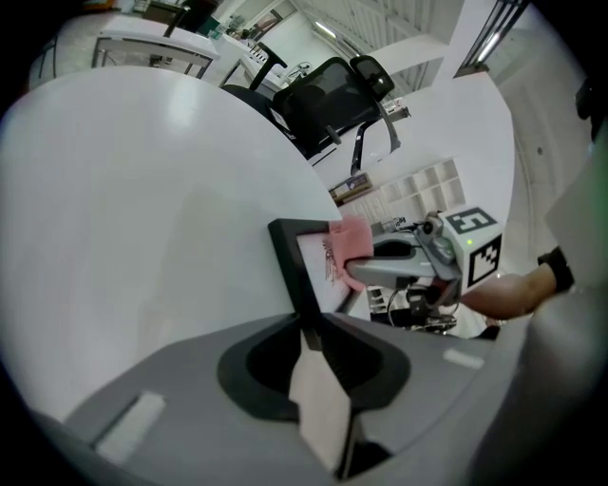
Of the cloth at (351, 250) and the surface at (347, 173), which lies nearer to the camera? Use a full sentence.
Between the cloth at (351, 250) and the surface at (347, 173), the one more in the foreground is the cloth at (351, 250).
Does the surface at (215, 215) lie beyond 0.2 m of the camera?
no
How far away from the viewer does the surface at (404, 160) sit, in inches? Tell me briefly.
The surface at (404, 160) is at a depth of 66.2 in.
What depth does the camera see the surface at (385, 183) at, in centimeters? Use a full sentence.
Seen from the camera, the surface at (385, 183) lies at a depth of 190.2 cm.
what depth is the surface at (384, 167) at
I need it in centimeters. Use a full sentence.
The range from the camera to the surface at (384, 167) is 182.8 cm.
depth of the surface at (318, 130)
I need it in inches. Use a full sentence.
In this image, the depth of the surface at (318, 130) is roughly 31.4 in.
